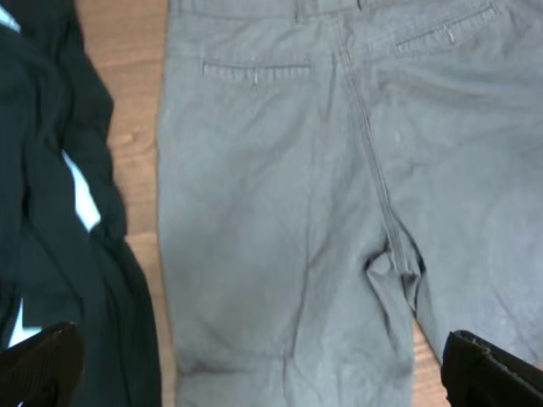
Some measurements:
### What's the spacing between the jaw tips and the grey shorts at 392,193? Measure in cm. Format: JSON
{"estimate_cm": 40.2}

